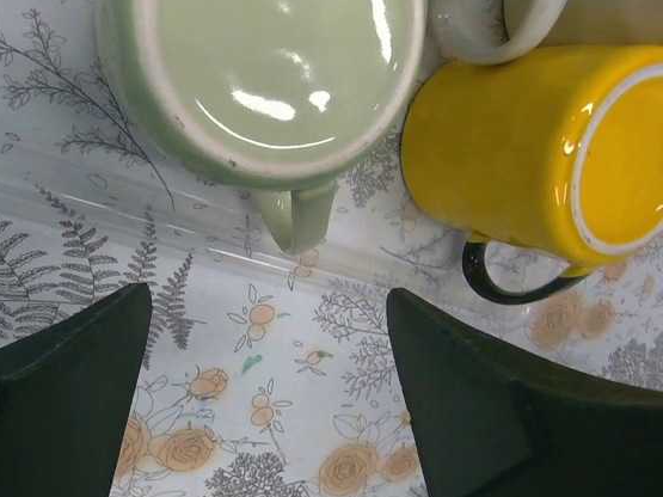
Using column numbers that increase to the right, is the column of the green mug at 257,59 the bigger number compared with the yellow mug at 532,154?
no
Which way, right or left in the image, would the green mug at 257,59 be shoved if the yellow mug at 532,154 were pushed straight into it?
left
